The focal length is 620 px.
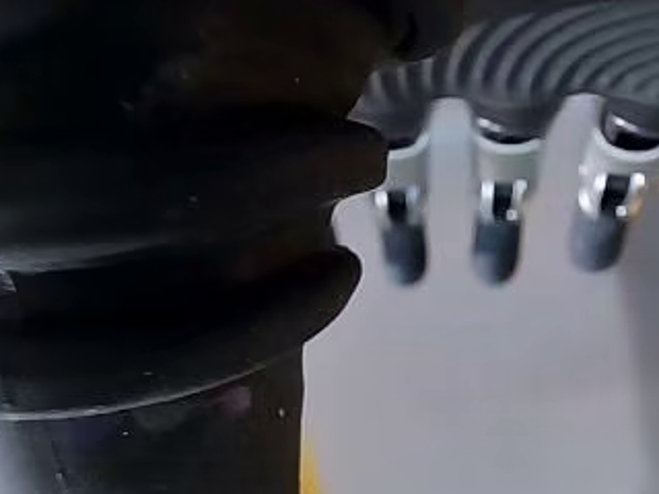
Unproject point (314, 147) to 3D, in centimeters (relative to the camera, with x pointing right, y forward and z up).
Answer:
(-0.1, 6.4, 0.9)

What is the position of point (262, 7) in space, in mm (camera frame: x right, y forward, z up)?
(-5, 57, 19)

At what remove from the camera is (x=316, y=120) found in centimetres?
6.7

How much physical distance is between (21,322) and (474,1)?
0.218ft

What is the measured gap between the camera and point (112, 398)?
2.40 inches

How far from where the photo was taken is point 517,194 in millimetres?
176

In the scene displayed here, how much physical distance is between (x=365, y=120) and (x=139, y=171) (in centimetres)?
6.7

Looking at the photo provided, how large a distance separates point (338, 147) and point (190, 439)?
3.6 cm

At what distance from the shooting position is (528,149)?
156 mm

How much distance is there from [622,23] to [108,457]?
0.09m

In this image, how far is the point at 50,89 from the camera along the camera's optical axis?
54mm

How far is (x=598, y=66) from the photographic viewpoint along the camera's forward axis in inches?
3.92

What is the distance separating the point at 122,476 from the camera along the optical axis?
0.07 meters

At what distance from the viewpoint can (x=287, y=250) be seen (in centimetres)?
7.1

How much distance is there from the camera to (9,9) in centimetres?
4.9

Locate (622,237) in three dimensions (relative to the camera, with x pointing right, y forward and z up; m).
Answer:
(0.086, 0.177, 0.003)

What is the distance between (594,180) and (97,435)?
13.4 cm

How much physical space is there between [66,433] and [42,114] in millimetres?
32
